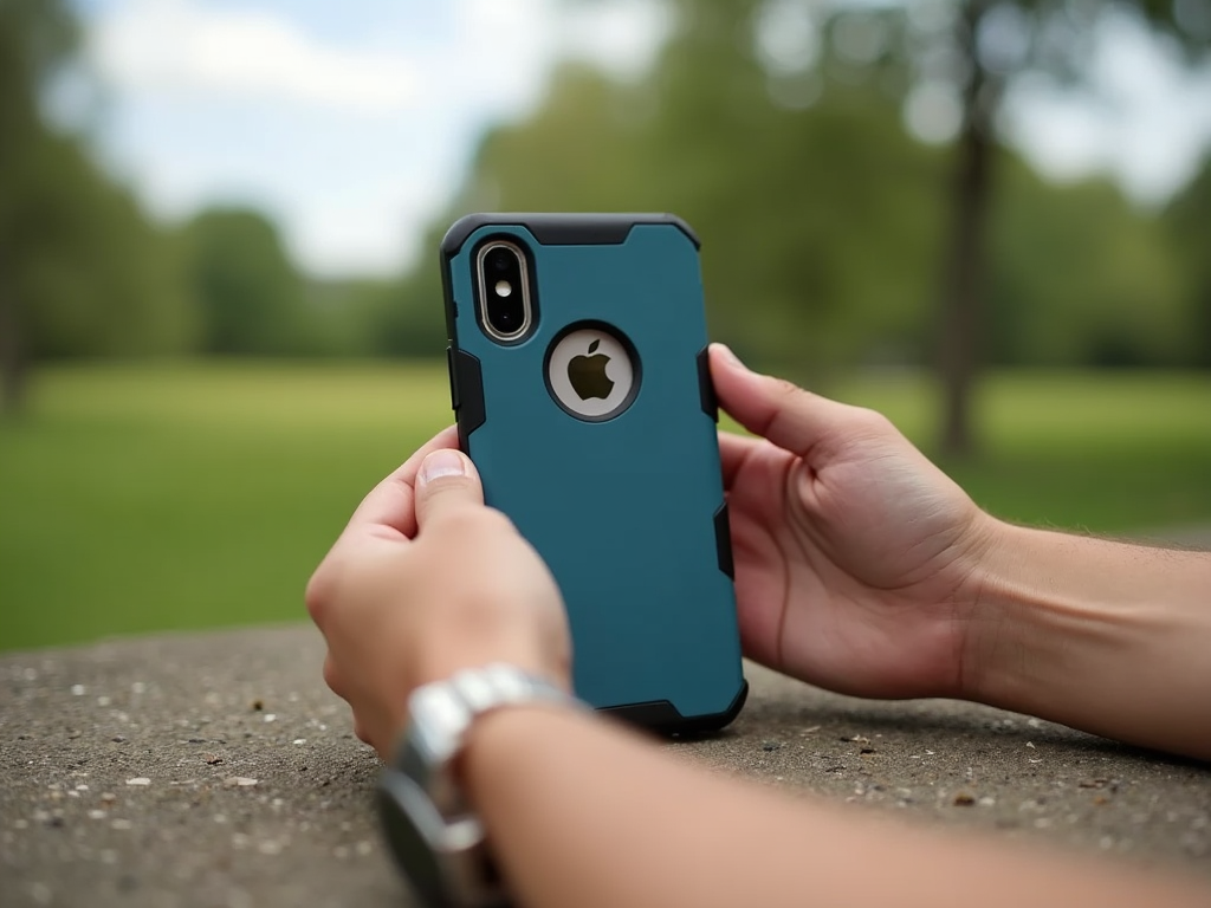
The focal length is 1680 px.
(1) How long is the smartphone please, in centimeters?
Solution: 15.6
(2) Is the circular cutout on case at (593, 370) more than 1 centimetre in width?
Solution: yes
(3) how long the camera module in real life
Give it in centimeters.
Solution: 3.0
